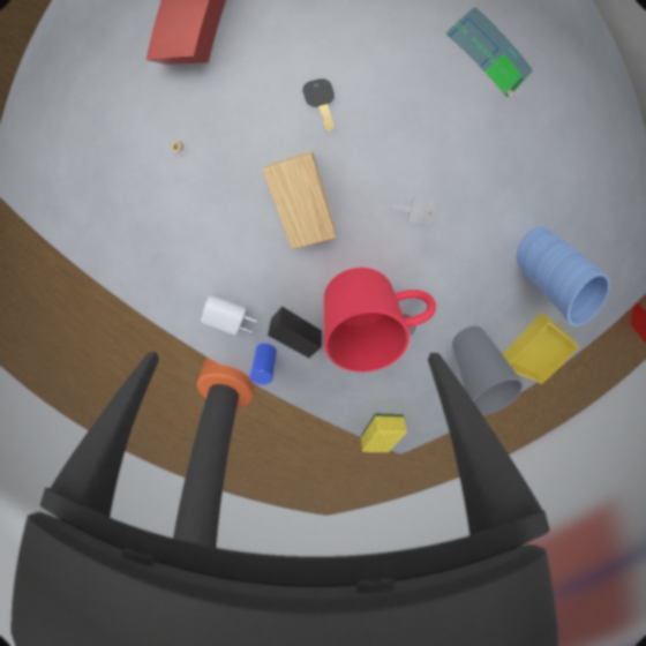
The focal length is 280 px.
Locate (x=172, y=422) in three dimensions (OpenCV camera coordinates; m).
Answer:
(-1.503, 0.996, 2.387)

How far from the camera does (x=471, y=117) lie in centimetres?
18.4

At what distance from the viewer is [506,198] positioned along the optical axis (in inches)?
9.18

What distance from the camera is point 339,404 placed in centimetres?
45.7

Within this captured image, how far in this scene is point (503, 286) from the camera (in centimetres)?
30.6

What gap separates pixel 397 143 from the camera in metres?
0.208

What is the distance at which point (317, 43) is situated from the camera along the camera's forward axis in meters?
0.148

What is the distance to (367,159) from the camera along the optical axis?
0.219 m

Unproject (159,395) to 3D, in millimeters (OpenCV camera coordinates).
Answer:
(-1412, 623, 2076)

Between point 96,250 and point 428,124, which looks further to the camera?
point 96,250

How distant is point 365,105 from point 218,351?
346 millimetres

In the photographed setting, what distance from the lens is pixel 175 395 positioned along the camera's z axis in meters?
2.062

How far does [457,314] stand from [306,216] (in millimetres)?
235

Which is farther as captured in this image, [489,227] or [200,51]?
[489,227]

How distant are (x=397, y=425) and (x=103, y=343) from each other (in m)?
2.192

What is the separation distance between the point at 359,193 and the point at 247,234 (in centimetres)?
11.8

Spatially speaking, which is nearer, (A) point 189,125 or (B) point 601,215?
(A) point 189,125

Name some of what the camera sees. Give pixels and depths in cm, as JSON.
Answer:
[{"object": "key", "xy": [320, 98], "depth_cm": 18.0}, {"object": "plug", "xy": [225, 315], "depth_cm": 30.3}, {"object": "mug", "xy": [368, 331], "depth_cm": 32.9}, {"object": "box", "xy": [295, 332], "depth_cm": 30.9}, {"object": "card", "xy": [483, 58], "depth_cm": 14.0}, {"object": "cylinder", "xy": [263, 363], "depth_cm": 33.4}]
